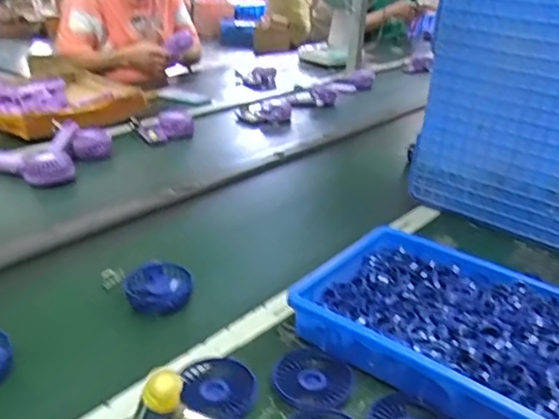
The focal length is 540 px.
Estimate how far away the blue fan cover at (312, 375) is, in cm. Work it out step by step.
Edges: (271, 378), (353, 378)
Actual size ~ 9.0 cm
Apparent size = 353 - 271 = 82 px
Distance from the camera = focal length * actual size / apparent size = 540 * 9.0 / 82 = 59.3 cm
